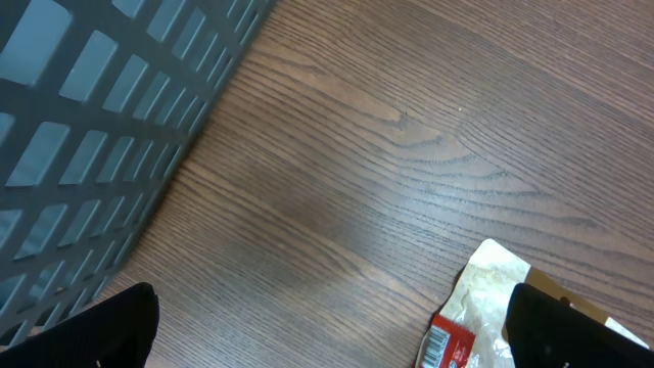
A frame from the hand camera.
the small barcode lateral offset from jaws: Right by 9.0 centimeters
the small barcode forward separation from the fingertips along the approach axis: 11.4 centimeters
